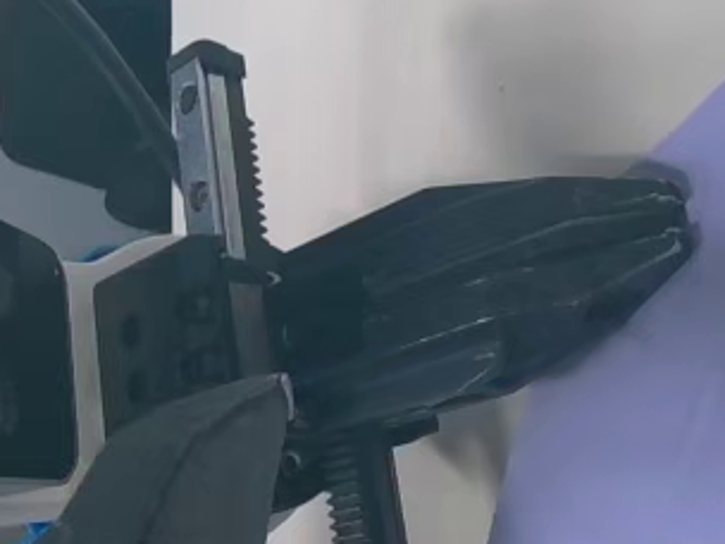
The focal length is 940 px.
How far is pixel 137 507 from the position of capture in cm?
7.0

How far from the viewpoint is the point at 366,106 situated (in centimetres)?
25.8

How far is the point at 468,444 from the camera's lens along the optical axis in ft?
0.633

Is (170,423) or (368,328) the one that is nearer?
(170,423)

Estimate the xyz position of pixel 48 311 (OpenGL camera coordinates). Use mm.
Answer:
(-48, -6, -155)

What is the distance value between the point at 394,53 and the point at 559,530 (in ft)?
0.429

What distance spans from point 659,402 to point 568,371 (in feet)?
0.087

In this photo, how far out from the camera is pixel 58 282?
0.523ft

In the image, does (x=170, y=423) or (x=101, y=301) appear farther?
(x=101, y=301)

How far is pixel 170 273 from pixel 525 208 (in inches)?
2.54

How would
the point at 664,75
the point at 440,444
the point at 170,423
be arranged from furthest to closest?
the point at 440,444 > the point at 664,75 > the point at 170,423

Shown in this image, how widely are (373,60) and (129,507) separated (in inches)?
7.77

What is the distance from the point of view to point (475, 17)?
199 mm

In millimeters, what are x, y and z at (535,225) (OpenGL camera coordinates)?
(25, 7, -132)

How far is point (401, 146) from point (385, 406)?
98 mm

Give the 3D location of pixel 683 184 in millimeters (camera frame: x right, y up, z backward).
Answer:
(45, 12, -128)

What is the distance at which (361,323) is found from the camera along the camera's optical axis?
15.4 cm

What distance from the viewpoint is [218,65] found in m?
0.183

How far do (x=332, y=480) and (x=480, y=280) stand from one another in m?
0.056

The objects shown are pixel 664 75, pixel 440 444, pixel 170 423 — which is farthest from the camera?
pixel 440 444

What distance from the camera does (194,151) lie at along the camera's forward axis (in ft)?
0.590

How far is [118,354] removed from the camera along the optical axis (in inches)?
6.61
